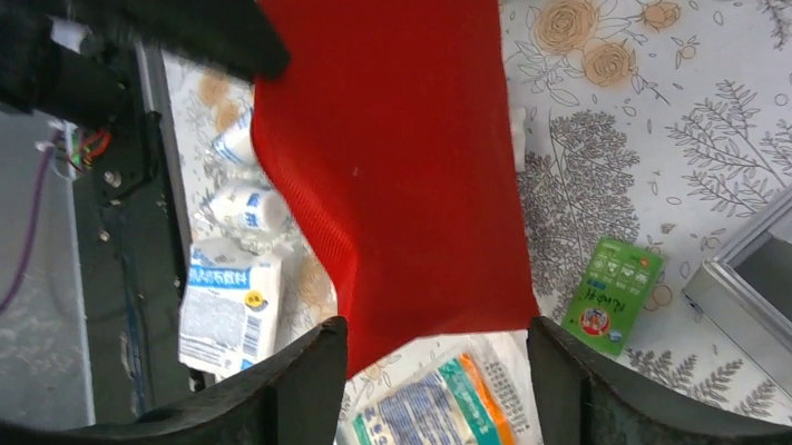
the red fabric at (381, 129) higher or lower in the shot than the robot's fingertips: higher
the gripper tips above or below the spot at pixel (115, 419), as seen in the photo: above
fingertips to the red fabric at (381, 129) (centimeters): 7.3
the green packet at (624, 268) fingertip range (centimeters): 14.2
